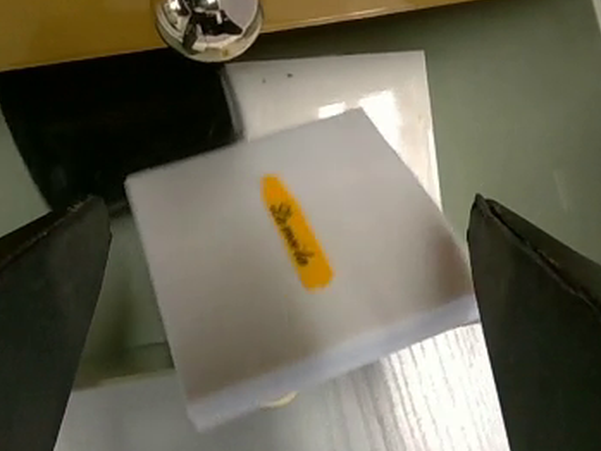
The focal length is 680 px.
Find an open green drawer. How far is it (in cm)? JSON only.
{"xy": [548, 112], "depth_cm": 19.1}
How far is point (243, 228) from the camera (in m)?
0.170
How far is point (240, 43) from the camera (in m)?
0.136
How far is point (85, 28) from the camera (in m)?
0.154
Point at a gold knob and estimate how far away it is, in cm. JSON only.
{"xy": [205, 0], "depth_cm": 12.8}
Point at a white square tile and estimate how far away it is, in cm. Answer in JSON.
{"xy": [298, 259], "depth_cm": 16.6}
